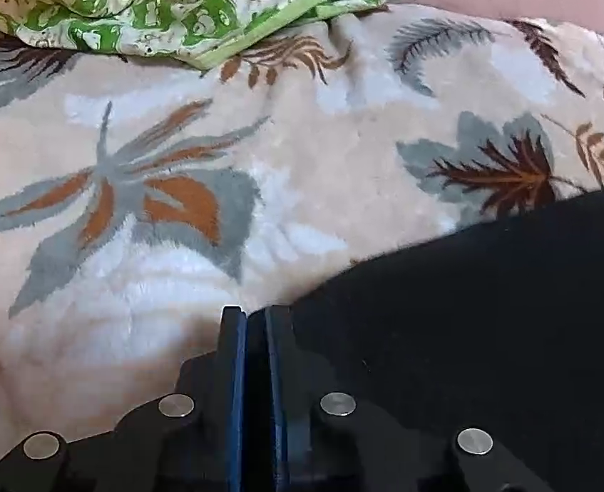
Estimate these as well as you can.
From where this photo was taken, how far away is the point at (141, 19)?
0.229 m
In this image, is the point at (429, 469) over 0.049 m away from the camera?
Yes
Going by depth from the camera, is the point at (162, 23) the nearer one relative to the point at (93, 233)?
No
What's the range from the camera to the point at (431, 77)?
0.305 m
how far is the point at (162, 23) from the point at (431, 77) in real life
0.196 m
What depth does the camera see the point at (178, 39) at?
0.229 m
What depth would a depth sensor at the camera report for the point at (42, 66)?
0.228 m
